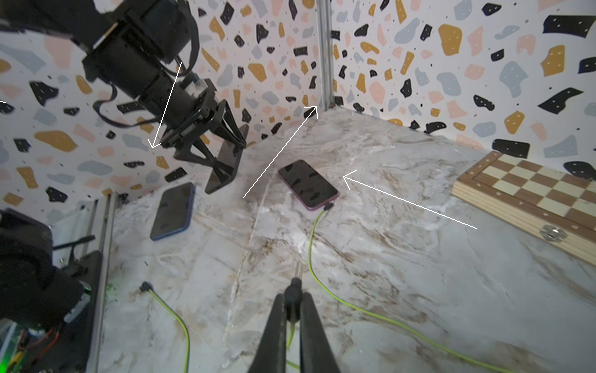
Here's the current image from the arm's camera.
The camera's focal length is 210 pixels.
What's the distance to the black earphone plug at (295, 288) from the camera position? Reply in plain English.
From the viewpoint of this photo, the black earphone plug at (295, 288) is 9.7cm away.
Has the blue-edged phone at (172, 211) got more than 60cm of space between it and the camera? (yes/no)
No
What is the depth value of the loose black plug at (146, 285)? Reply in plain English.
The loose black plug at (146, 285) sits 32.1cm from the camera.
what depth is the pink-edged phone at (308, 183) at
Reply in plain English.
In camera coordinates, the pink-edged phone at (308, 183) has a depth of 43.5cm.
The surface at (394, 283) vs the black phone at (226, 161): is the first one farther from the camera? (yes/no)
No
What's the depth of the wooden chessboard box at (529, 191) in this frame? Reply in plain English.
In camera coordinates, the wooden chessboard box at (529, 191) has a depth of 30.5cm.
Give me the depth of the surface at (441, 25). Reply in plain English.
Seen from the camera, the surface at (441, 25) lies at a depth of 43.6cm.
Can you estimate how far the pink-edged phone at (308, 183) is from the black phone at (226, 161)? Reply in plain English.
Measured point to point, the black phone at (226, 161) and the pink-edged phone at (308, 183) are 16.6cm apart.
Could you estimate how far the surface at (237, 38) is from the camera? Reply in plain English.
Looking through the camera, the surface at (237, 38) is about 56.7cm away.
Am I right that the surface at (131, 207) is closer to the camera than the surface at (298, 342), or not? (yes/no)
No
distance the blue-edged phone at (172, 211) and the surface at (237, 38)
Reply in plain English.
The blue-edged phone at (172, 211) and the surface at (237, 38) sit about 45.3cm from each other.
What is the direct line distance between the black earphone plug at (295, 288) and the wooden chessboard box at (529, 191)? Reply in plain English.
Taking depth into account, the black earphone plug at (295, 288) and the wooden chessboard box at (529, 191) are 40.3cm apart.
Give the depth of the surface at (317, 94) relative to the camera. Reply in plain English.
The surface at (317, 94) has a depth from the camera of 77.3cm.
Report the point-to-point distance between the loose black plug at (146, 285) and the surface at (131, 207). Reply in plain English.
The loose black plug at (146, 285) and the surface at (131, 207) sit about 24.8cm from each other.
